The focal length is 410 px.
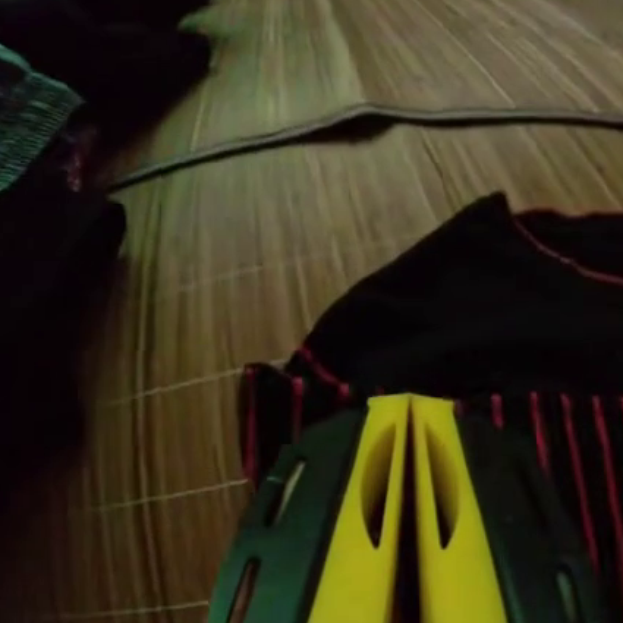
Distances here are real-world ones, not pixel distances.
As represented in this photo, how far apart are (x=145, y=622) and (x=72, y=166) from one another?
0.358m

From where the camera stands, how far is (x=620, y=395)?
18.7 centimetres

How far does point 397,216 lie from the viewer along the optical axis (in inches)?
11.35

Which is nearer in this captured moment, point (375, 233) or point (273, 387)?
point (273, 387)

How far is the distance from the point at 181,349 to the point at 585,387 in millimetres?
244

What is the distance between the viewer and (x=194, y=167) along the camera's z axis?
35.7 centimetres

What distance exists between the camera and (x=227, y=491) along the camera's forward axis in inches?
8.08

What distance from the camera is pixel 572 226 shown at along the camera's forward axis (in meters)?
0.263

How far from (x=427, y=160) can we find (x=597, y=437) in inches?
9.54

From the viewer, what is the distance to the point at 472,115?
0.348m

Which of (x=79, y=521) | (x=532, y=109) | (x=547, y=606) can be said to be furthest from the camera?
(x=532, y=109)

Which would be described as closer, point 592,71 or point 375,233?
point 375,233

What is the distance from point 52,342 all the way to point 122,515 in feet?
0.378

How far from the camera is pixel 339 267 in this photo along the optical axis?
271 millimetres

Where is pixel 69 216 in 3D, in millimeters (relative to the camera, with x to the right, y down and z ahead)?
(-167, -71, 265)

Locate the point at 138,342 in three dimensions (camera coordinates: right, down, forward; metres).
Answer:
(-0.116, 0.016, 0.268)

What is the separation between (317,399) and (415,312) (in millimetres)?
82

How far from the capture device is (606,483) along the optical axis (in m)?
0.161

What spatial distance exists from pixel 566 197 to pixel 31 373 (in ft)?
1.283

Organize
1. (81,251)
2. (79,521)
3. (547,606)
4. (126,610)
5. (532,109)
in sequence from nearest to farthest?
(547,606) < (126,610) < (79,521) < (81,251) < (532,109)

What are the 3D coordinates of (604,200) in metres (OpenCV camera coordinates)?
(0.228, -0.104, 0.278)

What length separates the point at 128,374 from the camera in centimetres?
25.7

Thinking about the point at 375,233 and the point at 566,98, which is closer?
the point at 375,233
